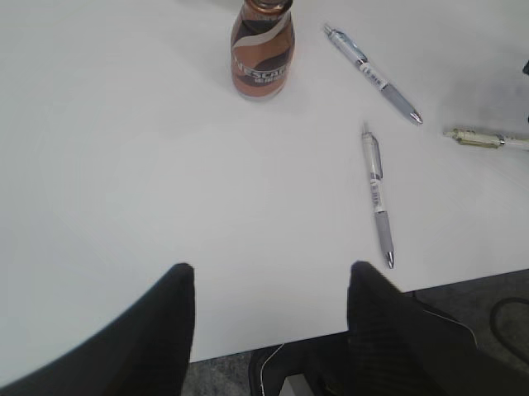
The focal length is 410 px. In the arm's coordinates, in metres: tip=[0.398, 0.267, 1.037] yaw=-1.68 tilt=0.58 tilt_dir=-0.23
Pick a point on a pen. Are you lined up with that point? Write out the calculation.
Pen: at (339, 37)
Spot straight below the gripper: (244, 277)
Gap right in the picture ~ 0.097 m
Gap up in the picture ~ 0.256 m
Picture right, in the arm's axes = (cos(yaw), sin(yaw)) = (cos(-1.68), sin(-1.68)) = (-0.109, -0.994)
Picture up, in the arm's axes = (-sin(yaw), cos(yaw)) = (0.994, -0.109)
Move = gap right * picture right + gap up * picture up = 0.097 * (-0.109, -0.994) + 0.256 * (0.994, -0.109) = (0.244, -0.124) m
New position = tip + move = (0.398, 0.267) + (0.244, -0.124) = (0.642, 0.143) m
Length of the move = sqrt(0.244**2 + (-0.124)**2) = 0.274 m
Lined up (within 0.02 m)? 0.274 >= 0.02, so no
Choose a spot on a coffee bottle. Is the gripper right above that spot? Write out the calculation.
Coffee bottle: at (263, 29)
Spot straight below the gripper: (244, 277)
Gap right in the picture ~ 0.006 m
Gap up in the picture ~ 0.190 m
Picture right, in the arm's axes = (cos(yaw), sin(yaw)) = (cos(-1.68), sin(-1.68)) = (-0.109, -0.994)
Picture up, in the arm's axes = (-sin(yaw), cos(yaw)) = (0.994, -0.109)
Move = gap right * picture right + gap up * picture up = 0.006 * (-0.109, -0.994) + 0.190 * (0.994, -0.109) = (0.188, -0.027) m
New position = tip + move = (0.398, 0.267) + (0.188, -0.027) = (0.586, 0.240) m
Length of the move = sqrt(0.188**2 + (-0.027)**2) = 0.190 m
Lined up (within 0.02 m)? 0.190 >= 0.02, so no
